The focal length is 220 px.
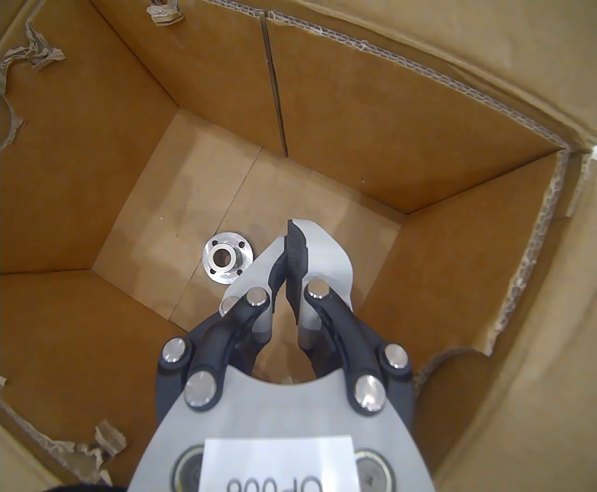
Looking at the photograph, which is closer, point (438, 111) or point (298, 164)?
point (438, 111)

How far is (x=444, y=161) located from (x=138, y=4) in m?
0.204

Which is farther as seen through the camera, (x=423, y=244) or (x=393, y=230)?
(x=393, y=230)

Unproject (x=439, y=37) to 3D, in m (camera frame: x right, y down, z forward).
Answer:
(0.057, -0.076, 0.075)

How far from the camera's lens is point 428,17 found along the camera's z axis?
7.3 cm

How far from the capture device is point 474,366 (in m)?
0.077

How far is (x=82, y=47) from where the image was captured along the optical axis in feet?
0.484

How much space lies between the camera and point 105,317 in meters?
0.202

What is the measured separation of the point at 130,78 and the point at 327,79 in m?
0.194

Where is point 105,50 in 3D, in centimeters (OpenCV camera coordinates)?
(-14.3, -15.0, 16.3)

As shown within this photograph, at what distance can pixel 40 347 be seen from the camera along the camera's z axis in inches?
5.58

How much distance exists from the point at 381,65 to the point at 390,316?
0.148 metres

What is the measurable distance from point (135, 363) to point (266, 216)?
17.0 centimetres

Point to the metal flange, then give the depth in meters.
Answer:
(227, 256), 0.238 meters

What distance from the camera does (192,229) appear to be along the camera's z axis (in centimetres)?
25.0

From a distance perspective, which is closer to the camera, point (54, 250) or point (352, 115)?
point (352, 115)

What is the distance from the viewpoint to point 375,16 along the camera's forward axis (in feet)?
0.261

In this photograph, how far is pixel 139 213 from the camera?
0.849ft

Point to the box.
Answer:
(354, 140)
